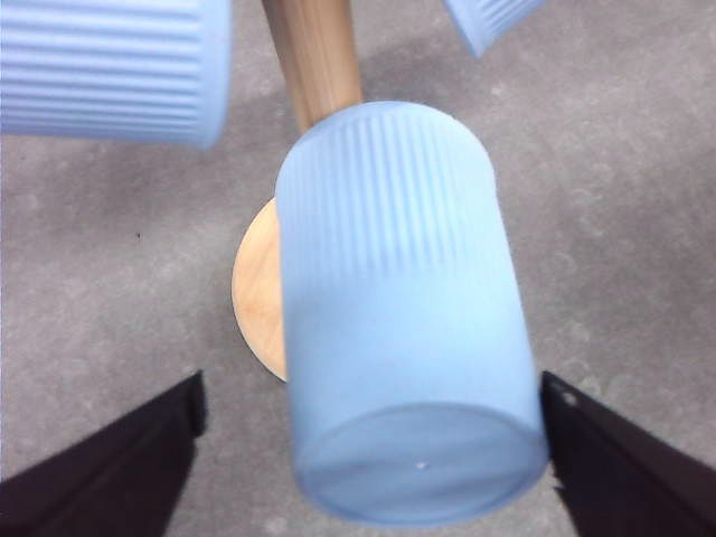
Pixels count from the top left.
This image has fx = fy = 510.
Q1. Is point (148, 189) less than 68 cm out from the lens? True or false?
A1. True.

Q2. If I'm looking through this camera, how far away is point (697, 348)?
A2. Approx. 27.1 cm.

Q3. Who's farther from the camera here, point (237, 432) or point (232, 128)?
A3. Point (232, 128).

